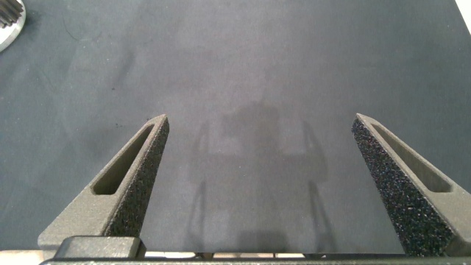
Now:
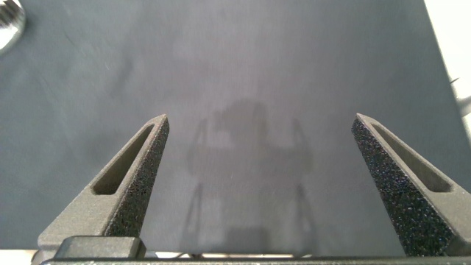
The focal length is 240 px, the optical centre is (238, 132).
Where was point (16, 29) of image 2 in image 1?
[16, 25]
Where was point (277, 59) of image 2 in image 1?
[285, 47]
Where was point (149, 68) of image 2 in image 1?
[150, 60]
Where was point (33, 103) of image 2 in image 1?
[33, 98]
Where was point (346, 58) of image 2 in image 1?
[361, 43]
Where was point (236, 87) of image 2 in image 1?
[243, 77]
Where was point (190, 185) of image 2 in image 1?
[195, 181]
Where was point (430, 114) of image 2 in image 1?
[457, 101]
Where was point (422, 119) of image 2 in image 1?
[449, 107]
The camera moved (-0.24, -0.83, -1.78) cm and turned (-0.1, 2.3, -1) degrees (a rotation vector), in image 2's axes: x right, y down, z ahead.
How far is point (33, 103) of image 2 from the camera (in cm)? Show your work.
Same point in image 1: (33, 98)
Lens distortion: small
With the camera's turn undone = (33, 98) rotated by (0.1, -2.3, 1) degrees = (16, 93)
Parallax in x = 16 − 33 = -17 px
Pixels from centre = 16 − 238 = -222 px
Depth = (focal length × move right − pixels from centre × move ahead) ÷ parallax = (240 × (-0.24) − (-222) × (-1.78)) ÷ (-17) = (-57.6 − 395.16) ÷ (-17) = -452.76 ÷ (-17) = 26.6 cm
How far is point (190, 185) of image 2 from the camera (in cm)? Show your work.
Same point in image 1: (195, 181)
Lens distortion: small
With the camera's turn undone = (195, 181) rotated by (0.1, -2.3, 1) degrees = (184, 180)
Parallax in x = 184 − 190 = -6 px, too small to triangulate
Depth ≈ 24.5 cm
